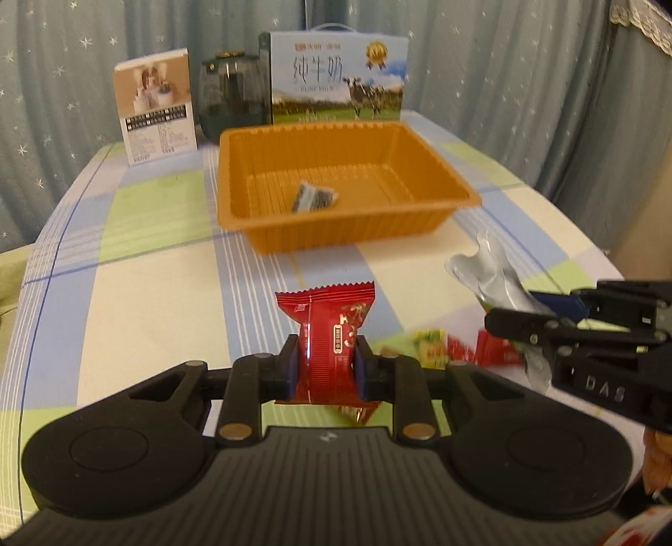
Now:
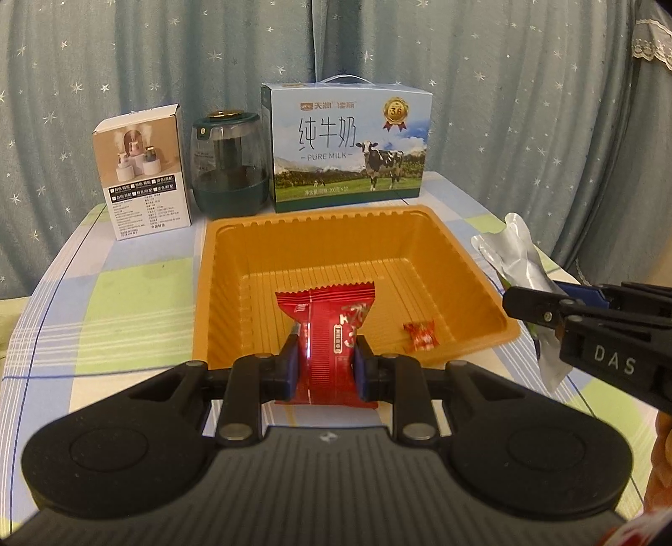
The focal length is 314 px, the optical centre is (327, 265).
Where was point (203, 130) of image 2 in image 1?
[212, 66]
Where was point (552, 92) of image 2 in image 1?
[528, 49]
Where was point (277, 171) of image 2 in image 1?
[275, 101]
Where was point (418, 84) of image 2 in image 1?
[398, 34]
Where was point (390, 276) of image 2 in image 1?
[373, 175]
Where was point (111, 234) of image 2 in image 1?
[123, 163]
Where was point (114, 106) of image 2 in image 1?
[122, 57]
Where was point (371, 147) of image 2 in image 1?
[355, 82]
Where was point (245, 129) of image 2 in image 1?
[247, 65]
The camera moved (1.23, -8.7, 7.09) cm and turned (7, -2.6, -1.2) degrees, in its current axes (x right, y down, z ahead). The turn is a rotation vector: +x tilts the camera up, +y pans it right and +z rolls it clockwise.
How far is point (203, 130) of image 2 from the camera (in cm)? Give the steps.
In image 1: (212, 66)
Lens distortion: too large to triangulate
Depth by eye ≈ 38.9 cm
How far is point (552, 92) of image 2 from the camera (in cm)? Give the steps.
In image 1: (528, 49)
Lens distortion: too large to triangulate
Depth by eye ≈ 72.7 cm
